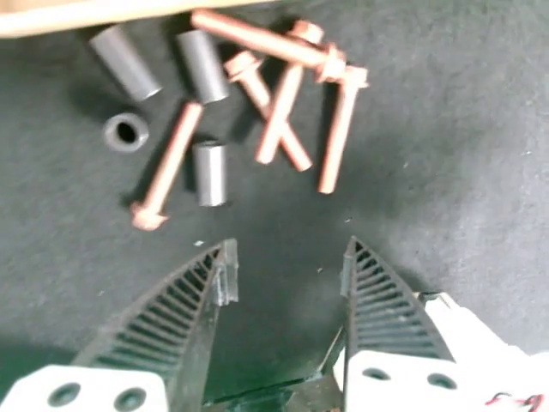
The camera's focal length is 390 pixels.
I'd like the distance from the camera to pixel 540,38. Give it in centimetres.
approximately 21.7 cm
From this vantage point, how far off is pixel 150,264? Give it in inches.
approximately 9.3 in
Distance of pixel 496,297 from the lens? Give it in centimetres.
approximately 26.8 cm
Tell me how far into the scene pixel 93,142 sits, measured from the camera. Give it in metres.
approximately 0.214 m
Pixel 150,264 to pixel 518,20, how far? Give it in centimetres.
approximately 25.1 cm
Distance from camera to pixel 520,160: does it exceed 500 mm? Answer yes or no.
no
